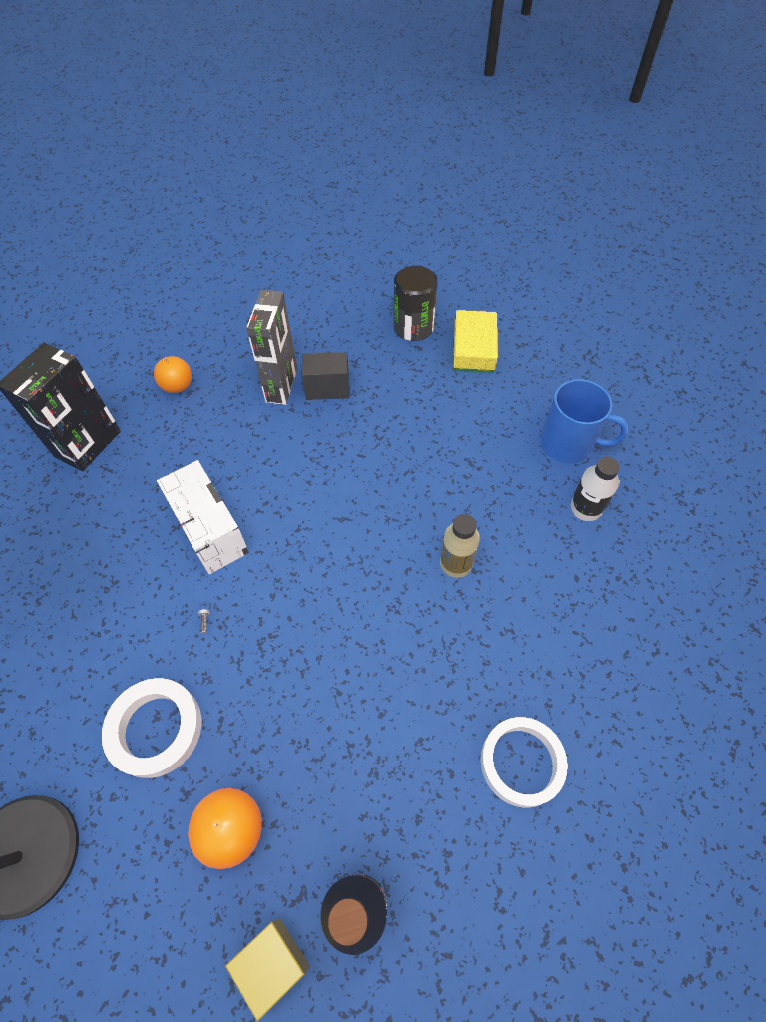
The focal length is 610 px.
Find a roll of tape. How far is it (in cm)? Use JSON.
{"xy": [550, 745], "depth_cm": 73.5}
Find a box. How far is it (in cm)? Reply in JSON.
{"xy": [325, 375], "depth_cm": 98.8}
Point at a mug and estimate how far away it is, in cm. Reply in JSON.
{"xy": [574, 434], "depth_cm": 90.6}
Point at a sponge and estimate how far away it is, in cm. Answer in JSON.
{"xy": [475, 341], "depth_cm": 105.2}
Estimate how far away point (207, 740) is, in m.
0.76
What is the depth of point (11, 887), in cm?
66.6
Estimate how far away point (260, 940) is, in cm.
60.9
